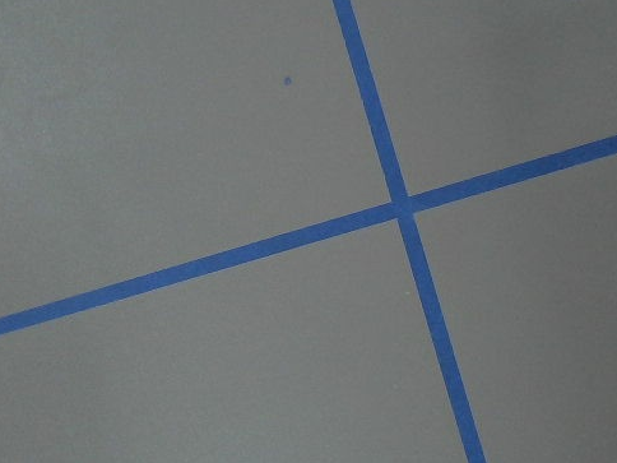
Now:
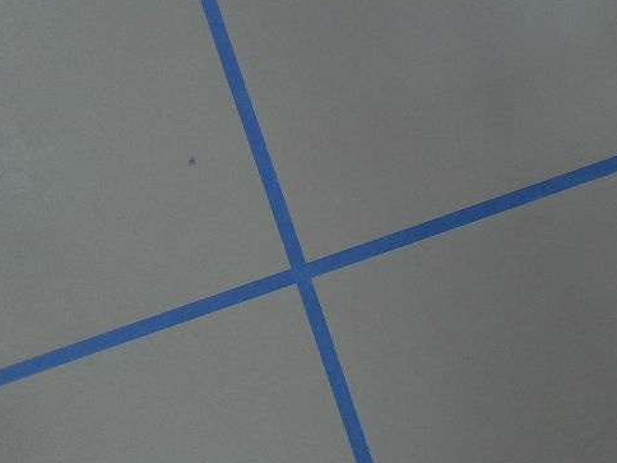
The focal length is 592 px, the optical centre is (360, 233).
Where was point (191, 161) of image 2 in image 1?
[287, 80]
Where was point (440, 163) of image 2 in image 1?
[563, 92]
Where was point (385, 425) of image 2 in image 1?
[486, 375]
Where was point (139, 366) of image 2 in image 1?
[226, 298]
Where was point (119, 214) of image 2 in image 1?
[209, 136]
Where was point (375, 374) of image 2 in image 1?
[478, 320]
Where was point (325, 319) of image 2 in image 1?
[427, 258]
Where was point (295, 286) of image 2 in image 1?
[395, 221]
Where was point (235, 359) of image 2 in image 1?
[327, 295]
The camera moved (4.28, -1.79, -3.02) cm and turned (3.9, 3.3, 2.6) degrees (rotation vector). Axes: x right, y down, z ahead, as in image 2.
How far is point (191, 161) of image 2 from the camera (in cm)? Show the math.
Match in image 1: (287, 80)
Lens distortion: small
Corrected for the turn = (287, 80) rotated by (-3.9, -3.3, -2.6) degrees = (248, 125)
Parallax in x = 248 - 191 = 57 px
Pixels from centre = 248 - 360 = -112 px
Depth = (focal length * move right - pixels from centre * move ahead) / parallax = (592 * 4.28 - (-112) * (-3.02)) / 57 = (2533.76 - 338.24) / 57 = 2195.52 / 57 = 38.5 cm
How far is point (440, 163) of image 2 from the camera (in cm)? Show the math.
Match in image 1: (563, 92)
Lens distortion: small
Corrected for the turn = (563, 92) rotated by (-3.9, -3.3, -2.6) degrees = (518, 128)
Parallax in x = 518 - 440 = 78 px
Pixels from centre = 518 - 360 = 158 px
Depth = (focal length * move right - pixels from centre * move ahead) / parallax = (592 * 4.28 - 158 * (-3.02)) / 78 = (2533.76 - (-477.16)) / 78 = 3010.92 / 78 = 38.6 cm
